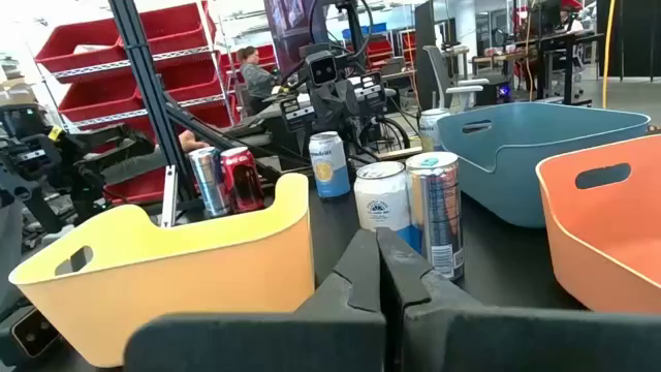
What depth does the camera see the point at column 543, row 284 at?
1. 33.9 cm 2. 3.2 cm 3. 15.5 cm 4. 7.1 cm
Answer: 1
For this image, determine the depth of the point at column 375, row 241.
1. 5.5 cm 2. 9.6 cm 3. 3.2 cm 4. 16.8 cm
Answer: 2
Estimate the real-world distance between the point at column 107, row 306 and the point at column 543, row 284.
1. 41.1 cm 2. 75.8 cm 3. 12.0 cm 4. 22.2 cm
Answer: 1
